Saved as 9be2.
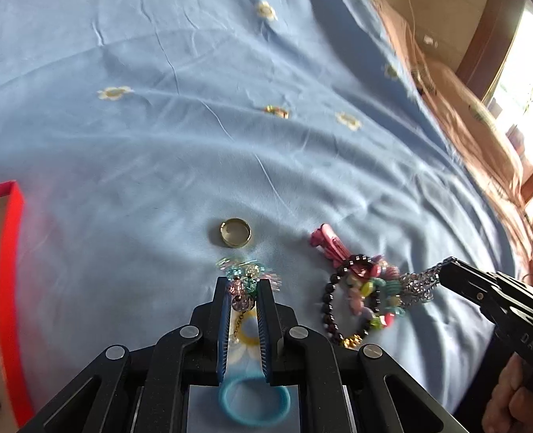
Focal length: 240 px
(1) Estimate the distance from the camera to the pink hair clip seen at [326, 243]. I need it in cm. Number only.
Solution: 18.3
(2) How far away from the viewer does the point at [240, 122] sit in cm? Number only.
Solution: 24.5
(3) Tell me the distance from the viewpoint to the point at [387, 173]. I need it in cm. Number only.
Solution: 26.8
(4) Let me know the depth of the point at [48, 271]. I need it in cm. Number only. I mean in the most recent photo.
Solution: 11.8
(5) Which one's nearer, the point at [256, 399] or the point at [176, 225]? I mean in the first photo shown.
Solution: point at [256, 399]
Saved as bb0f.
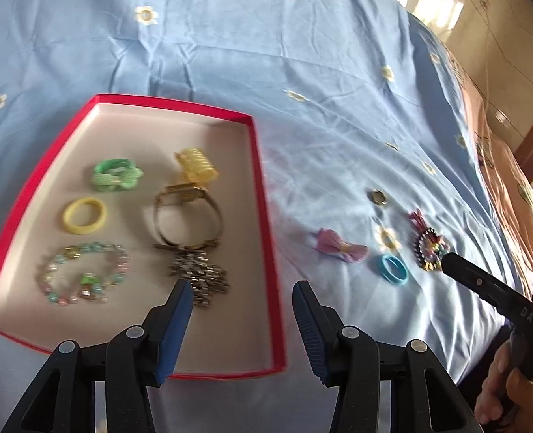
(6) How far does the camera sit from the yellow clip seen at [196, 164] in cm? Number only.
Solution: 20.7
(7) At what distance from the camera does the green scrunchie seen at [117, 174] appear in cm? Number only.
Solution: 18.1
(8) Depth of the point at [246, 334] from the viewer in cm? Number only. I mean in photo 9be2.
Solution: 13.8
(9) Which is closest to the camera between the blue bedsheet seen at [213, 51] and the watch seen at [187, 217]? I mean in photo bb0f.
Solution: watch
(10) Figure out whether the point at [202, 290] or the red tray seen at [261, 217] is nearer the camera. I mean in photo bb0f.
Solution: point at [202, 290]
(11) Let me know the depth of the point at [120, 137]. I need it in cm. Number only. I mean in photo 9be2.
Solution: 18.6
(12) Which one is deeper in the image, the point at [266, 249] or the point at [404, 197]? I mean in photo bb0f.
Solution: point at [404, 197]
